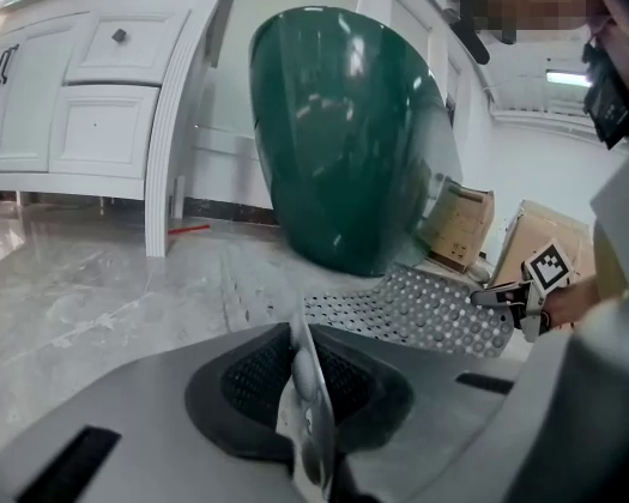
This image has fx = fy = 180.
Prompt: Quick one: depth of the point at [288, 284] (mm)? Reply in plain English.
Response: I'd say 458 mm.

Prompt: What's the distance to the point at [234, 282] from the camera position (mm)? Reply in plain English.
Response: It's about 398 mm away.

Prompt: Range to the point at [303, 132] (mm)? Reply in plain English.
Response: Roughly 397 mm.

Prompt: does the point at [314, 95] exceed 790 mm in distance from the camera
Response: no

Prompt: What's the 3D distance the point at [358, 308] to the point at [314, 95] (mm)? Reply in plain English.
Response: Estimated: 490 mm.

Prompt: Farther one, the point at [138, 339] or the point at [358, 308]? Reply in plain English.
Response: That would be the point at [358, 308].

